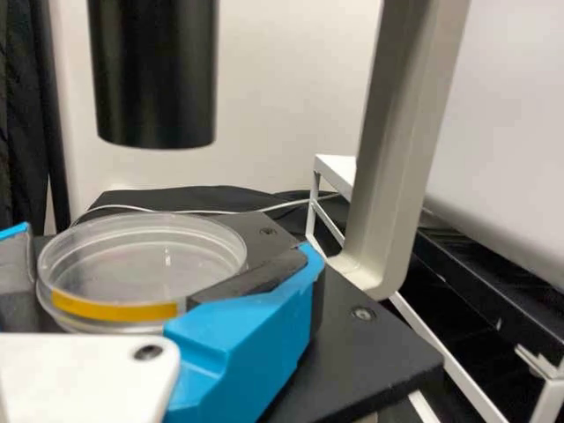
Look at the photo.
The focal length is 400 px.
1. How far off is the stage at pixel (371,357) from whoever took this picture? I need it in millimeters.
approx. 153 millimeters
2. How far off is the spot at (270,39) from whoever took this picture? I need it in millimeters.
approx. 755 millimeters
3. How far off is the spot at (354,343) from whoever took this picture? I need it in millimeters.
approx. 159 millimeters
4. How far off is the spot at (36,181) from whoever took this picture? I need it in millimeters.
approx. 712 millimeters
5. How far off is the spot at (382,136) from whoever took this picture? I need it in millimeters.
approx. 213 millimeters
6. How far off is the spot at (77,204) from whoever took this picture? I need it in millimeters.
approx. 784 millimeters
